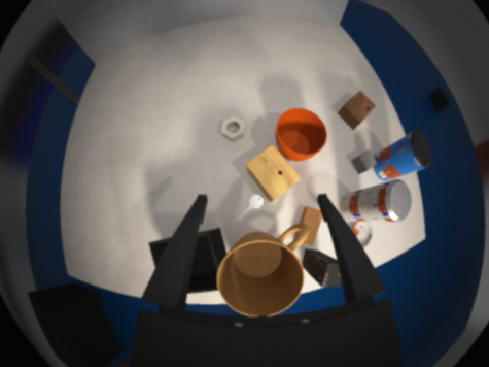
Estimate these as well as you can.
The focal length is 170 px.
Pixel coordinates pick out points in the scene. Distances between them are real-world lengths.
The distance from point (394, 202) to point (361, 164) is 13.7 centimetres.
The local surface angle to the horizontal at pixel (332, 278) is 0°.
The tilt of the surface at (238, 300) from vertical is 0°.
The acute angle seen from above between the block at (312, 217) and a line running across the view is 69°.
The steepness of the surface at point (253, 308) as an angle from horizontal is 90°.
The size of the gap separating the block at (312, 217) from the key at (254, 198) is 7.0 centimetres.
